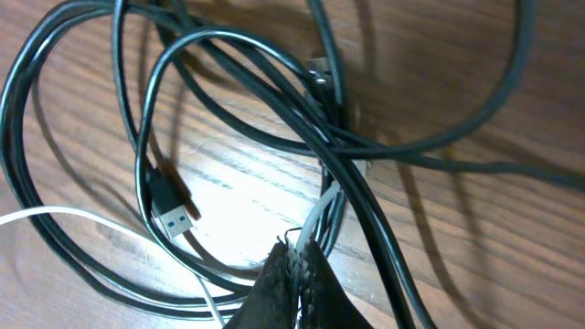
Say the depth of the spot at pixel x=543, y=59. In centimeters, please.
Approximately 11.1 centimeters.
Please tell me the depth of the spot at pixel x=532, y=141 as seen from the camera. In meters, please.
Its depth is about 0.118 meters.
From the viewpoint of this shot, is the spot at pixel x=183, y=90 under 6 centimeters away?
No.
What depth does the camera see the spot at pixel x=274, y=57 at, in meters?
It's 0.119 meters away.
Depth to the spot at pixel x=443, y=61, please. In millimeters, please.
It's 118 millimeters away.
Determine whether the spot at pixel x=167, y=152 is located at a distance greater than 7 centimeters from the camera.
Yes.
